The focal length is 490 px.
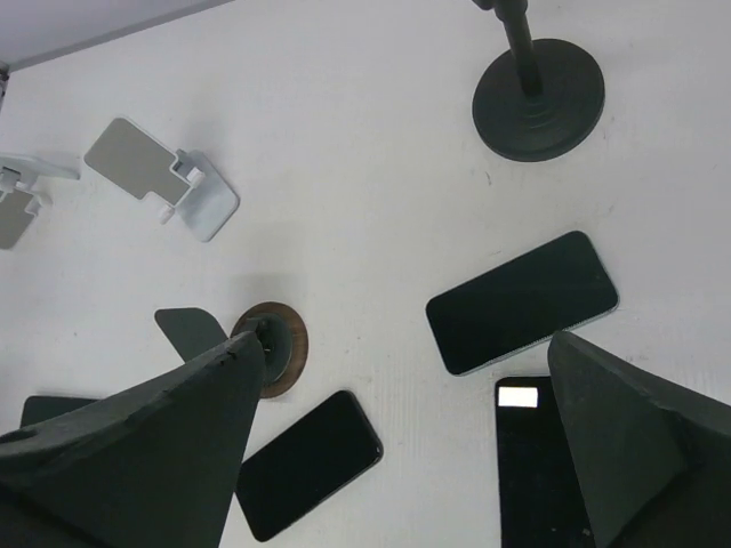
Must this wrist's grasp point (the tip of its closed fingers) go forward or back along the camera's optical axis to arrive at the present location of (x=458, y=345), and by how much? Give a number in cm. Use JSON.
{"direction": "forward", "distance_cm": 25.3}

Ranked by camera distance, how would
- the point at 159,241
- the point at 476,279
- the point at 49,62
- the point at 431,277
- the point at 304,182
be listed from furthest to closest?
1. the point at 49,62
2. the point at 159,241
3. the point at 304,182
4. the point at 431,277
5. the point at 476,279

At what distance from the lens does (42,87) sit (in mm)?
813

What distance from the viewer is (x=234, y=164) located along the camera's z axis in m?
0.579

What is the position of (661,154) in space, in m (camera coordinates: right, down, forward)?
(0.232, -0.094, 0.366)

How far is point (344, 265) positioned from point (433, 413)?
0.536 ft

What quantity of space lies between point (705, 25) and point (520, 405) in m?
0.342

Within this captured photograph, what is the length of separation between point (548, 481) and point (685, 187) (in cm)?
24.4

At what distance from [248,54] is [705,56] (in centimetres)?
48.8

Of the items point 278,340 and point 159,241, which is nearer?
point 278,340

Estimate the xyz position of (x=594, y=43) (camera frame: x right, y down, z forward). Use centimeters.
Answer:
(20.0, -20.1, 41.3)

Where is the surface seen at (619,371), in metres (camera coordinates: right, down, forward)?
(0.053, 0.020, 0.097)

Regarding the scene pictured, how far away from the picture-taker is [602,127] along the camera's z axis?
393 mm

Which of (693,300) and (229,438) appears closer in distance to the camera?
(229,438)

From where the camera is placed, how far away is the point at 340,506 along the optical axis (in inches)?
16.71

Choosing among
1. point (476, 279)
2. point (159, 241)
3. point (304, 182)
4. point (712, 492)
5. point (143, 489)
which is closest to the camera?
point (712, 492)

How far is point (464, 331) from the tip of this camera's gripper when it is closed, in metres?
0.264

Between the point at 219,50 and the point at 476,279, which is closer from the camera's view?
the point at 476,279

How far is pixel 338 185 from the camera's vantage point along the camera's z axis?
1.656ft

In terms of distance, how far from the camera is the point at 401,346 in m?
0.433

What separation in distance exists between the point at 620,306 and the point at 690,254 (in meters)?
0.063

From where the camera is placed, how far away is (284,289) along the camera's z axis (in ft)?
1.655

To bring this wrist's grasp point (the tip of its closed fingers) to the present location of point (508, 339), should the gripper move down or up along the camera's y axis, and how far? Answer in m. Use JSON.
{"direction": "down", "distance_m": 0.033}

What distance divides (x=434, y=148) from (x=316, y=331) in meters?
0.206

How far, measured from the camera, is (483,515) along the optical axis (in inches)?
14.51

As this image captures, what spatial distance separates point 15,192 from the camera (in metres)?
0.699

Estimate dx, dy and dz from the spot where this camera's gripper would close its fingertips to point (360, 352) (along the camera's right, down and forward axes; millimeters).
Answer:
(-17, 52, 301)
